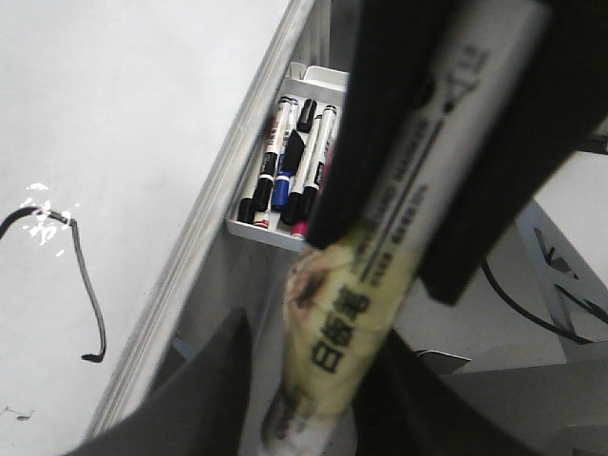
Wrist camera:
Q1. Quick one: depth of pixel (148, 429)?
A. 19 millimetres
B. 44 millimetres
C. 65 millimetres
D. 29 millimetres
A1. C.

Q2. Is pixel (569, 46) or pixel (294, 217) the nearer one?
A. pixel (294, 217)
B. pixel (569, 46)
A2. B.

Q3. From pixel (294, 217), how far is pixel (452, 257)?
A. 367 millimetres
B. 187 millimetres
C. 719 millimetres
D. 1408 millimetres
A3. A.

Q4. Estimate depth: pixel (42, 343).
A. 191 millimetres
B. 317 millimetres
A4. A.

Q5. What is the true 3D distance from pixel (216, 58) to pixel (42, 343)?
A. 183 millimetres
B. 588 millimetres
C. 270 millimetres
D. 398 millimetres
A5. A.

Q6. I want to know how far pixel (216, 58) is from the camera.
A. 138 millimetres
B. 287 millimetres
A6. B.

